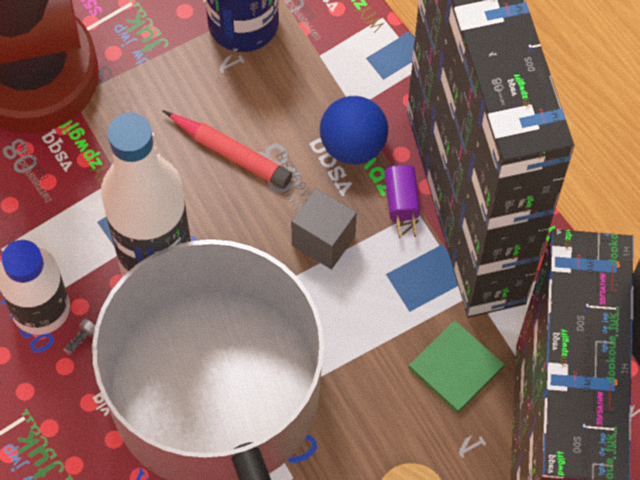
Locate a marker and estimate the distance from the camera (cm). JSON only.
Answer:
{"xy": [234, 151], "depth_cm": 143.2}

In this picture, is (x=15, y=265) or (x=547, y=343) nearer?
(x=547, y=343)

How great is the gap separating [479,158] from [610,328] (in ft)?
0.500

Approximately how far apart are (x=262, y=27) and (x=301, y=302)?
0.265 m

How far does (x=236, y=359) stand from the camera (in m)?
1.371

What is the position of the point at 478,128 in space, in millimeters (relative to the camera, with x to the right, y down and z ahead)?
(108, -76, 1186)

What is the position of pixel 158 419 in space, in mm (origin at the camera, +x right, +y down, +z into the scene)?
(-125, 139, 1351)

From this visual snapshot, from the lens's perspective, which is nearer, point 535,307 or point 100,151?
point 535,307

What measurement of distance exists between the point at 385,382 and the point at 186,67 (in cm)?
32.7

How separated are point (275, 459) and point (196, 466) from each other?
0.070 m

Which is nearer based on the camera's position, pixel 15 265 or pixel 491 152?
pixel 491 152

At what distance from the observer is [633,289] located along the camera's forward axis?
1.181 metres

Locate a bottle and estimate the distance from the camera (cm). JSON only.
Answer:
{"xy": [33, 287], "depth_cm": 131.4}

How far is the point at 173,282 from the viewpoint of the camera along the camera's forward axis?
1360mm

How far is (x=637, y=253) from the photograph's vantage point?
2071 mm

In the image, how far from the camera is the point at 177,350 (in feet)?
4.508

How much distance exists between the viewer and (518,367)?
4.411 ft

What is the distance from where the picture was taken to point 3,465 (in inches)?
52.78

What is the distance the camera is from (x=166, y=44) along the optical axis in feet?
4.894
